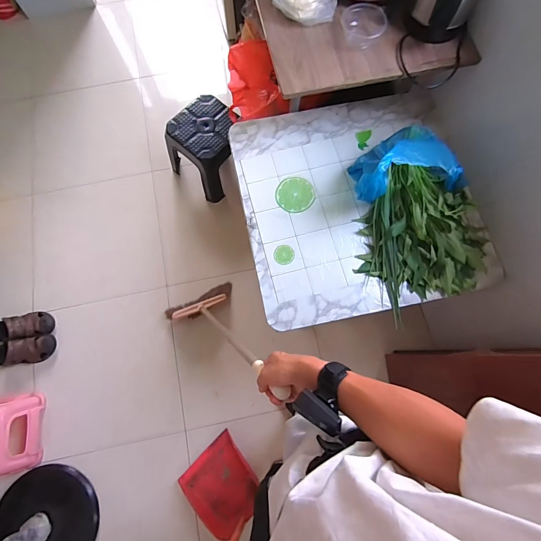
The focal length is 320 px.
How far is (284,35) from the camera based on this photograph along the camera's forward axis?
847 mm

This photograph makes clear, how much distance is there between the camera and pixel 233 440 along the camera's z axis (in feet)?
3.989

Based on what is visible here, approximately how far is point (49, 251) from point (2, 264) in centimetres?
22.7

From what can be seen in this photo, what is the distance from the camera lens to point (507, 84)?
777mm

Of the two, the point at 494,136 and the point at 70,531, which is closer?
the point at 494,136

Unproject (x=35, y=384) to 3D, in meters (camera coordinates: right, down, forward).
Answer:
(-0.977, 0.471, 1.321)

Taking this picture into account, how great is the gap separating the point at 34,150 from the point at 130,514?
1.729 m

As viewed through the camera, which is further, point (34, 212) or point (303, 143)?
point (34, 212)

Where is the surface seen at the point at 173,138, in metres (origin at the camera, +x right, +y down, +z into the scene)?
(-0.399, -0.541, 1.288)

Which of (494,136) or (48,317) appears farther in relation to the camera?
(48,317)

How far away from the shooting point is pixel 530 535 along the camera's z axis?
18.9 centimetres

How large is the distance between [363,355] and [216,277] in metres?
0.706

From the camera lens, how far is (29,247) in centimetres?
147.4

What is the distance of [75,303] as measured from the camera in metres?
1.435

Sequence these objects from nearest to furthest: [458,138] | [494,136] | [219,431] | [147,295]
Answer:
[494,136], [458,138], [219,431], [147,295]

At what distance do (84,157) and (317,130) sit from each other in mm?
1329

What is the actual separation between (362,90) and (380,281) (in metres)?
0.701

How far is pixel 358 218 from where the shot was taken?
0.940 m

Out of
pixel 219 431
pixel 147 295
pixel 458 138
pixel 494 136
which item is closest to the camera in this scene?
pixel 494 136

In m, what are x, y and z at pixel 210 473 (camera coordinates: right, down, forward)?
(-0.224, 0.743, 1.196)

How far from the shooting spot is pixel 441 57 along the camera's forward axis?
32.19 inches

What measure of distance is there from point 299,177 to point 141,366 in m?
1.122

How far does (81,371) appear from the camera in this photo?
4.544 ft
